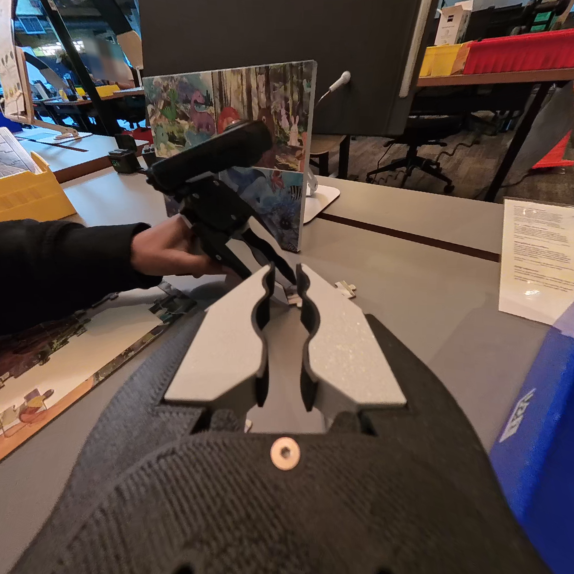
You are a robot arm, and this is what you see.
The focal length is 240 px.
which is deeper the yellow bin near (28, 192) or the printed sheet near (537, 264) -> The yellow bin.
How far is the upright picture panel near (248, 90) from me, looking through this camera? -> 305 millimetres.
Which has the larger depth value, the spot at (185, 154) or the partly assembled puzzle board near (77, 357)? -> The partly assembled puzzle board near (77, 357).
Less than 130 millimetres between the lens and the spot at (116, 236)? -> No.
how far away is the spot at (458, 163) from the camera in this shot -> 2314 millimetres.
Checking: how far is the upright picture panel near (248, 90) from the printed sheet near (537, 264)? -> 427 millimetres.
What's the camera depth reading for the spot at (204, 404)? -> 63 millimetres.
